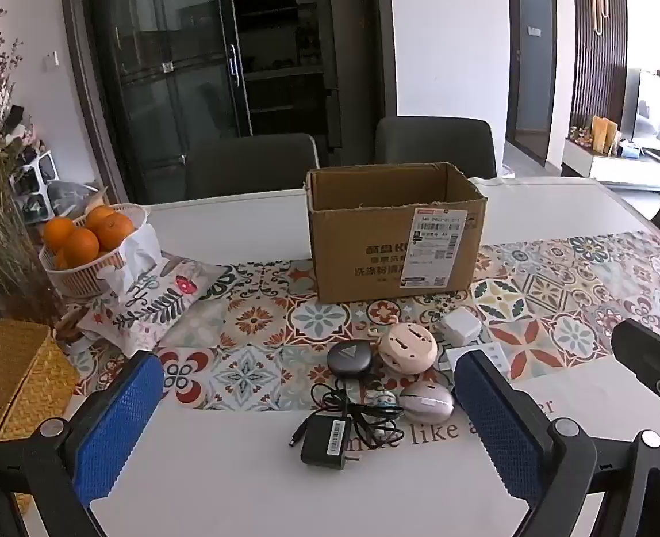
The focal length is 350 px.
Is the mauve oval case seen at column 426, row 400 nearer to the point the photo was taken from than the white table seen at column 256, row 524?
no

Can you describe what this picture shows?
Two open robot grippers with blue pads reach over a white table with a patterned runner, where an open cardboard box, a basket of oranges, a floral pouch and some small electronics are laid out.

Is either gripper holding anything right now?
No, both grippers are open and empty.

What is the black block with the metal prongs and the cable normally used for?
Powering or charging a device

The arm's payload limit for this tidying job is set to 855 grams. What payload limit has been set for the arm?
855 grams

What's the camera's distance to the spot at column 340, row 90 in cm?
167.8 centimeters

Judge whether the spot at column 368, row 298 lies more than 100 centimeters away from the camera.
no

